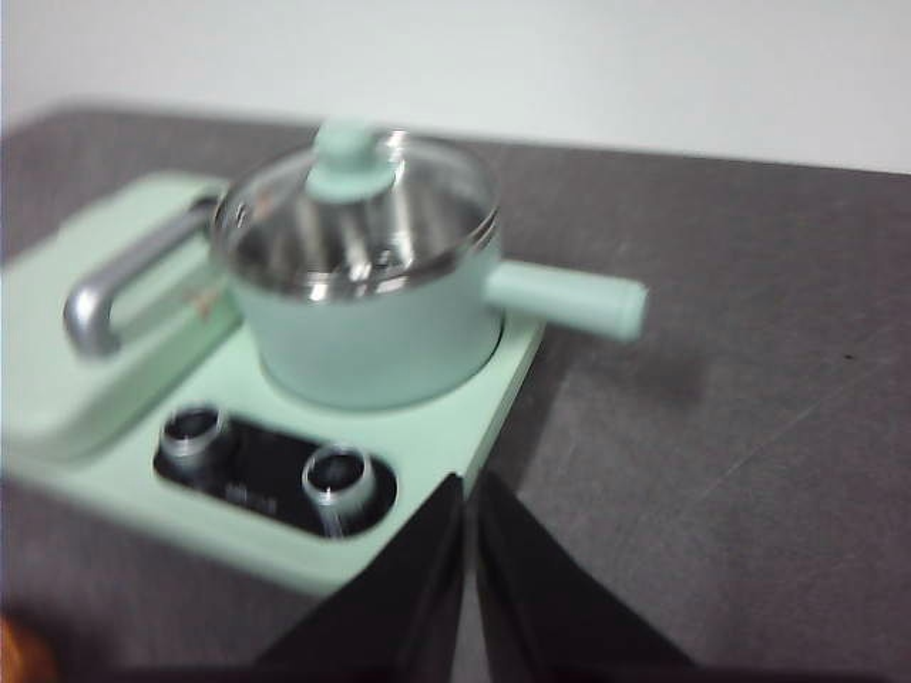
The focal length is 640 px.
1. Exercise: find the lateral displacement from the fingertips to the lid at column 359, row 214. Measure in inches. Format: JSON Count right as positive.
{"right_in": -2.3}
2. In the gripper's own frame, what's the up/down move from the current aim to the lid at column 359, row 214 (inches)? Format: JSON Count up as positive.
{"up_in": 0.4}
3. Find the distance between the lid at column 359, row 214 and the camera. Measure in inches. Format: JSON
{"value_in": 13.4}
